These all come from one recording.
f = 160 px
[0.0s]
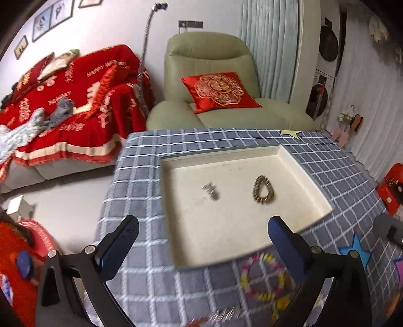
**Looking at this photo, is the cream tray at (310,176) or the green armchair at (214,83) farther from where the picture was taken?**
the green armchair

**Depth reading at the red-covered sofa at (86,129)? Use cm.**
70.6 centimeters

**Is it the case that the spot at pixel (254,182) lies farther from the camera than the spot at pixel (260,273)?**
yes

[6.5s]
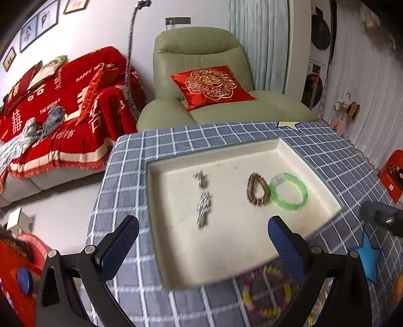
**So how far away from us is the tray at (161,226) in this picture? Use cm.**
20.7 centimeters

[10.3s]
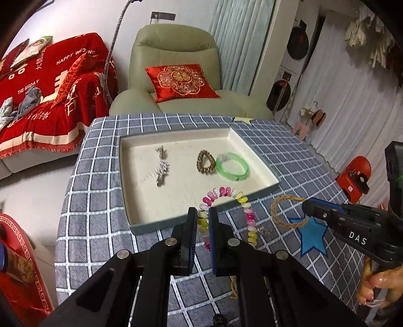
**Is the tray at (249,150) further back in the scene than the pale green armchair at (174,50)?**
no

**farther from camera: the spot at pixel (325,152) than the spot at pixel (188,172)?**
yes

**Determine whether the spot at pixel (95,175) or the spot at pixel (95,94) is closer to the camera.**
the spot at pixel (95,175)

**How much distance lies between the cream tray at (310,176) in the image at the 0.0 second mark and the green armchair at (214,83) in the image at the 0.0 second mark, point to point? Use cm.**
84.4 centimeters

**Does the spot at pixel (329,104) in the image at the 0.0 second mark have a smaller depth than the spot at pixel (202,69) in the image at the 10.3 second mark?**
no

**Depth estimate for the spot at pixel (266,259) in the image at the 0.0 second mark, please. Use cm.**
18.5 centimeters

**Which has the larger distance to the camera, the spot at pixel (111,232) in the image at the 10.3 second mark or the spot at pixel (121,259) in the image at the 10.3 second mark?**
the spot at pixel (111,232) in the image at the 10.3 second mark

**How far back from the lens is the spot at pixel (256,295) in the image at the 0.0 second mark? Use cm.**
14.6 centimeters

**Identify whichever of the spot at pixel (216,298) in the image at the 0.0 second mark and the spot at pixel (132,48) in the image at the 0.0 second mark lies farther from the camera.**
the spot at pixel (132,48) in the image at the 0.0 second mark

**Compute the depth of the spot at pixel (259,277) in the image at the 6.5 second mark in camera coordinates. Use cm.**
15.3 centimeters

